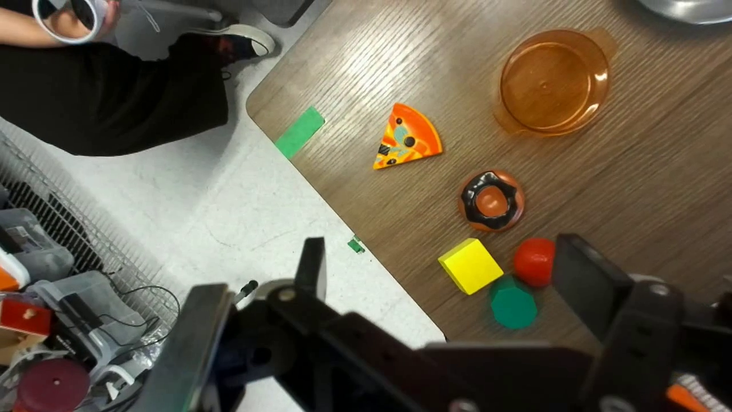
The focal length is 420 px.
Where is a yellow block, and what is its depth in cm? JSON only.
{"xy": [469, 264], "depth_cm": 39.5}
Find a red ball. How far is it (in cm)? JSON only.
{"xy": [532, 259], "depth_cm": 37.5}
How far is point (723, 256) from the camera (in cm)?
37.0
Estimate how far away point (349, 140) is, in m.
0.433
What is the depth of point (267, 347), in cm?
11.2
